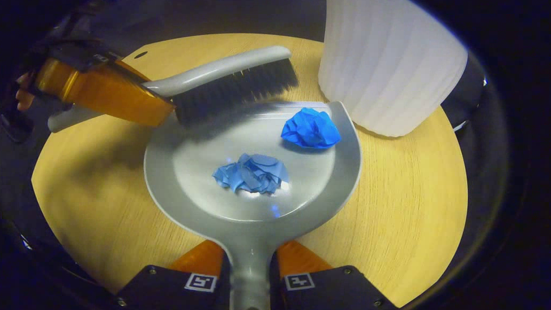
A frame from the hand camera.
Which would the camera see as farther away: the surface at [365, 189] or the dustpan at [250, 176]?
Farther: the surface at [365, 189]
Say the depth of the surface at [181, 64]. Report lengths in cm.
Looks like 33.5 cm.
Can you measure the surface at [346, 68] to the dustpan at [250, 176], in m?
About 0.190 m apart.
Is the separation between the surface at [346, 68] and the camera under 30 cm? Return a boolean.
true
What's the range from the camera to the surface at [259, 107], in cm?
Depth: 19.9 cm.
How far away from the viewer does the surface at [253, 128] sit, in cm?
19.7 cm, roughly.
